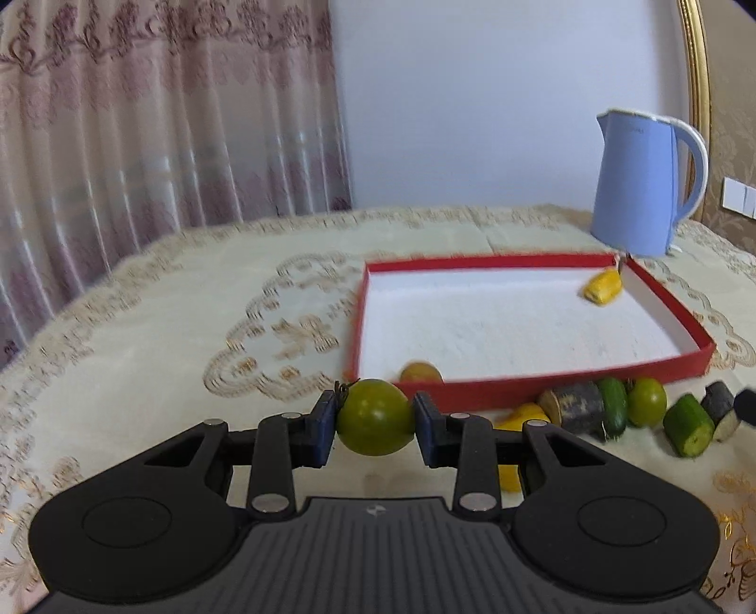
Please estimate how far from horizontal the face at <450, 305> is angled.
1 deg
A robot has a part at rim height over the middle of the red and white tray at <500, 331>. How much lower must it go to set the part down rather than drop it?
3.2 centimetres
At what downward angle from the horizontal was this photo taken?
31 deg
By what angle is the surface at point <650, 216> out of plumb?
6 deg
